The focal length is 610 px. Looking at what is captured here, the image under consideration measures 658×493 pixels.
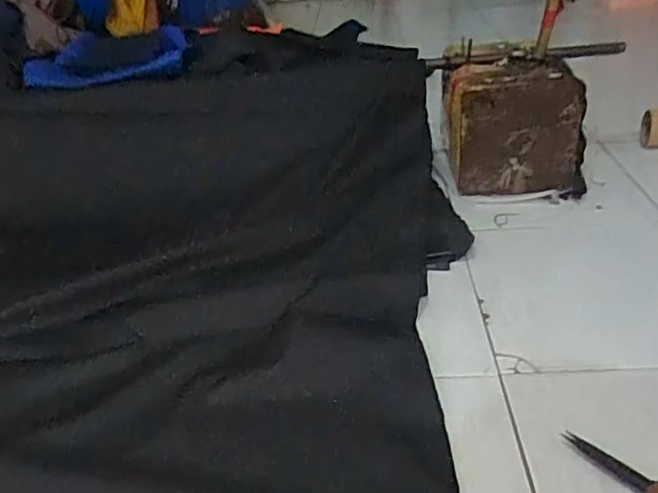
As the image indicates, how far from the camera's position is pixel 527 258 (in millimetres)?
1254

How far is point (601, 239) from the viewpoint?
1.293m

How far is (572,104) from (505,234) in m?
0.308

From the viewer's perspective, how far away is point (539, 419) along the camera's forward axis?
0.792 m

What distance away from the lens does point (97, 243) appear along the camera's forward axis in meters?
1.757

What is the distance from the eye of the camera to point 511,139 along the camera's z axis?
1260 mm

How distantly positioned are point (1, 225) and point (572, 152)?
143.4 centimetres

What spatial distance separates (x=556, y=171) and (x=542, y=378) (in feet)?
2.004

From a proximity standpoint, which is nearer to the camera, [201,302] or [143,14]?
[201,302]

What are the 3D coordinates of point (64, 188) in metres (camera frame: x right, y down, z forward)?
(-0.712, -0.155, 1.648)

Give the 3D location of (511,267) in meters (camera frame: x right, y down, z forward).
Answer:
(0.372, 0.044, 1.245)

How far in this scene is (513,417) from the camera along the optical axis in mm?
814

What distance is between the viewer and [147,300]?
1214 mm

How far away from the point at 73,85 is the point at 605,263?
1772 millimetres

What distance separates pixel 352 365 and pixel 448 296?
269 mm

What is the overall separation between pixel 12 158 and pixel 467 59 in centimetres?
120.9

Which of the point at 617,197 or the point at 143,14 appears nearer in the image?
the point at 617,197

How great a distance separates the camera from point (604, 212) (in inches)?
49.86

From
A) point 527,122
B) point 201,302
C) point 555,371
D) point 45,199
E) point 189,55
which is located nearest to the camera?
point 555,371

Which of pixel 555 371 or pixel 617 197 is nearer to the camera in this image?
pixel 555 371

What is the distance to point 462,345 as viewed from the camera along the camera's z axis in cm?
105.8

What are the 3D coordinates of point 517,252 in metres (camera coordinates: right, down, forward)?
(0.382, 0.012, 1.239)

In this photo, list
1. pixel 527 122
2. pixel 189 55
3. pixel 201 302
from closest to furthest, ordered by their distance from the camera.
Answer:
pixel 201 302 → pixel 527 122 → pixel 189 55
